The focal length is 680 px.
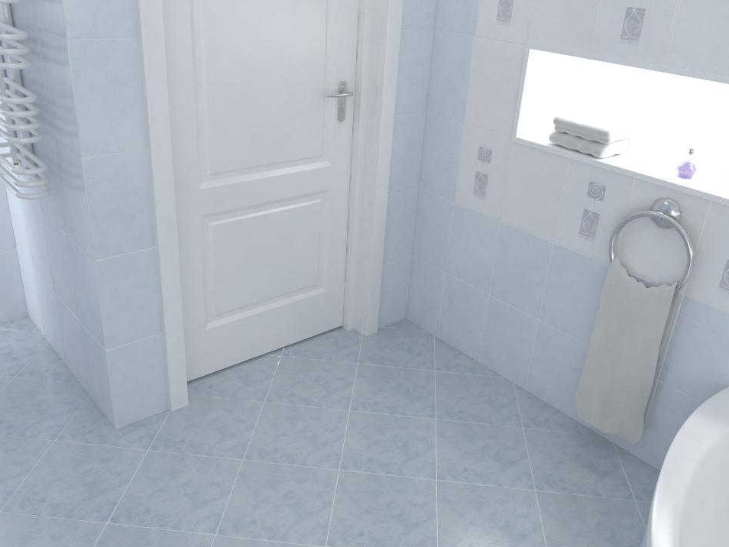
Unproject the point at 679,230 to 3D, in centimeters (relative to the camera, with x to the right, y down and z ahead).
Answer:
(98, -13, 209)

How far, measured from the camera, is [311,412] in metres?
2.59

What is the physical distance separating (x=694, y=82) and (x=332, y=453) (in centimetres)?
173

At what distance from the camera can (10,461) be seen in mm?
2263

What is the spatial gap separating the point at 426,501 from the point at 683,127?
1.50m

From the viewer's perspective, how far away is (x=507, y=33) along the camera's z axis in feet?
8.07

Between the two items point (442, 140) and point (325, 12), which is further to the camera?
point (442, 140)

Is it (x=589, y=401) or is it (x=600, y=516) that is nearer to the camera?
(x=600, y=516)

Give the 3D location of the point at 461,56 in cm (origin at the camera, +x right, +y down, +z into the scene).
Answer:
(38, -85, 265)

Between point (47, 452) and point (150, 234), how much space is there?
83 cm

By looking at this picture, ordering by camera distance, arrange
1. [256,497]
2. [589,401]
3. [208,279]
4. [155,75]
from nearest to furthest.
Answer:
[155,75] → [256,497] → [589,401] → [208,279]

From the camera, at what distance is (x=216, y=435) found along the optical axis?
244cm

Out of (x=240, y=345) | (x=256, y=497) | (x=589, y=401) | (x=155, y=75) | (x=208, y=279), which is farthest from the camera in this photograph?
(x=240, y=345)

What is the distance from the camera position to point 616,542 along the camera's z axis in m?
2.10

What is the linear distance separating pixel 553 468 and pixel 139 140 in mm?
1773

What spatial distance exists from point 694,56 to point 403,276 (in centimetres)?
156

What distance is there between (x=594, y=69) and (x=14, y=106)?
79.2 inches

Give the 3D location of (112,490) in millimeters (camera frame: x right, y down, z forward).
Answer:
(-805, 693, 2172)

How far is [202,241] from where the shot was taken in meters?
2.51

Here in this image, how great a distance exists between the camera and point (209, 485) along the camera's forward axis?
2215mm

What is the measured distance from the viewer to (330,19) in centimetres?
253

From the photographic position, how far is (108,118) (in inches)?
79.1

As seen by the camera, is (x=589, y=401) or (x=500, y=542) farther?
(x=589, y=401)
